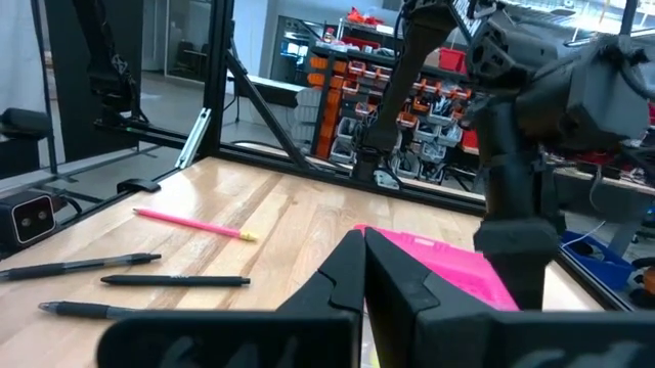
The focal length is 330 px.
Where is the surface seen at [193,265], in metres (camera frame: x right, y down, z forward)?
(-0.152, 0.090, 0.372)

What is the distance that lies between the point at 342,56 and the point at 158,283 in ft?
7.38

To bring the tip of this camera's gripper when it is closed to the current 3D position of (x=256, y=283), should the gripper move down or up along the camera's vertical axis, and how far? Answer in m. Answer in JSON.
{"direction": "down", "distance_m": 0.090}

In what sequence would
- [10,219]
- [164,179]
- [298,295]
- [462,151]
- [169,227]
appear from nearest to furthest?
[298,295], [10,219], [169,227], [164,179], [462,151]

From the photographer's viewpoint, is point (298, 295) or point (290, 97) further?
point (290, 97)

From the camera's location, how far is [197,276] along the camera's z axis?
35.6cm

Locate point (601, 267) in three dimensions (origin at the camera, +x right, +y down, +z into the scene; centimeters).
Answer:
(174.1, 52.5, 209.6)

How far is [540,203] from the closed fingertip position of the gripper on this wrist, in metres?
0.23

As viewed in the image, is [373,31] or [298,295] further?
[373,31]

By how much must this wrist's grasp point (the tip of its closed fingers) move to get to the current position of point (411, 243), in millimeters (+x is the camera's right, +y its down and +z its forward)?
(110, 66, 371)

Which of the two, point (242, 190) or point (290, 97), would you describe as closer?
point (242, 190)

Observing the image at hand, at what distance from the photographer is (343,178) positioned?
2.366ft

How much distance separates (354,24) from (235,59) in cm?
297.1

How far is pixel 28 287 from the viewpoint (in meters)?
0.30

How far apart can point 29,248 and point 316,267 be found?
310 mm

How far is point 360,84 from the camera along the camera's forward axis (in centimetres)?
225.7

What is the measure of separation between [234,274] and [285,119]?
10.877ft

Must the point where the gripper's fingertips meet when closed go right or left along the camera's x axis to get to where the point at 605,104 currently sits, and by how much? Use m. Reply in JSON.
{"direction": "right", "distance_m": 0.185}

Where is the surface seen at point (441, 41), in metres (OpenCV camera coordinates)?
(0.180, -0.231, 0.528)

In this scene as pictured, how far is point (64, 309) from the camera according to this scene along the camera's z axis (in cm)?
27.9

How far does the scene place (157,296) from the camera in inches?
12.51

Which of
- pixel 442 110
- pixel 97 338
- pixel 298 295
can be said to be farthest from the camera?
pixel 442 110

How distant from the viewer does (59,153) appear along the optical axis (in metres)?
2.24

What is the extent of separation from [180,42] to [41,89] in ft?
10.01

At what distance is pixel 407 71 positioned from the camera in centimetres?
57.9

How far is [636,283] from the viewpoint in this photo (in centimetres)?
208.7

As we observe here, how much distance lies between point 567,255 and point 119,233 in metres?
0.69
